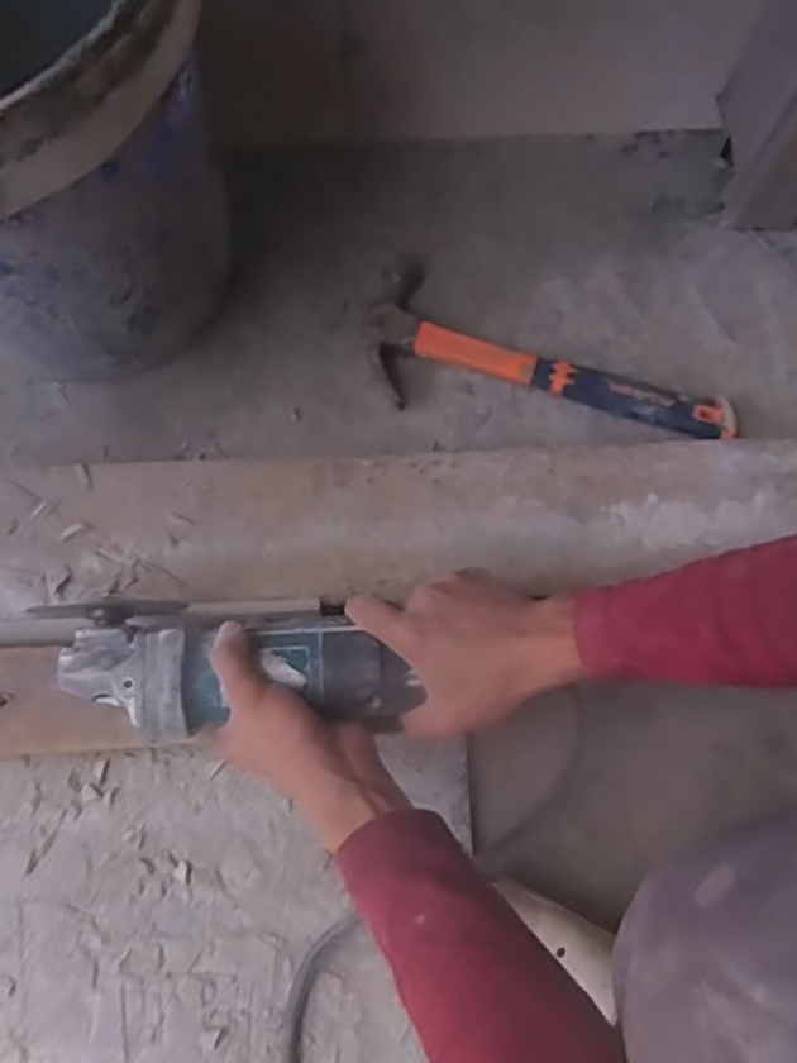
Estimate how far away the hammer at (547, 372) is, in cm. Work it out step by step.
Edge pixels: (385, 291), (733, 437)
True size parallel to the image plane ≈ 33.2 cm
Size in pixels = √((733 − 385)² + (437 − 291)²) = 377 px
Focal length ≈ 770 px
Depth = focal length × true size ÷ size in pixels = 770 × 33.2 ÷ 377 = 67.8 cm
